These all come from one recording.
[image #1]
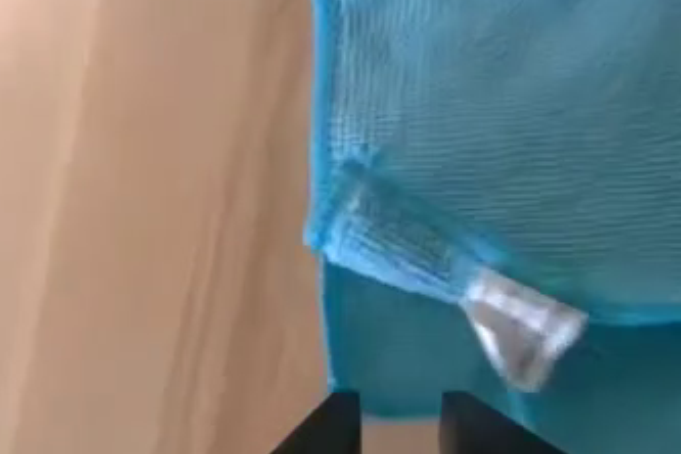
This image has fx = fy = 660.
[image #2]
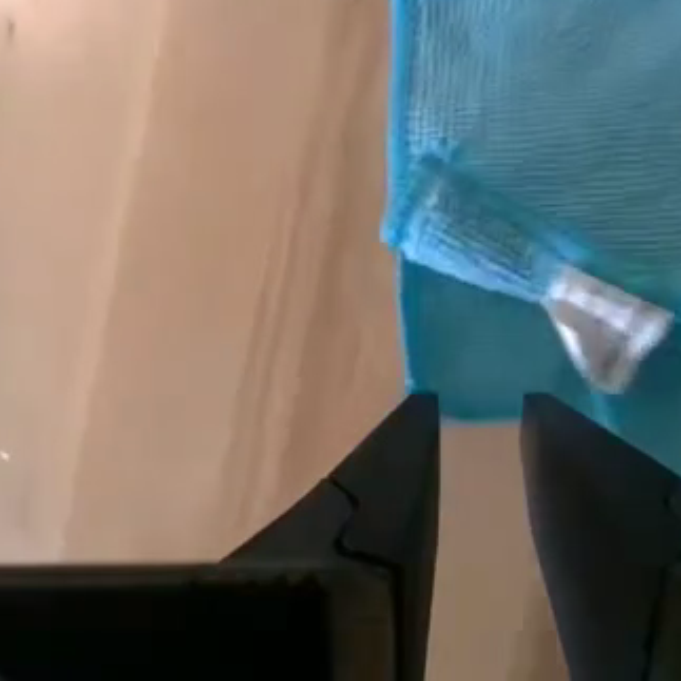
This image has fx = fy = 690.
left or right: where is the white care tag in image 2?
right
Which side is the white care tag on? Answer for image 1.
right
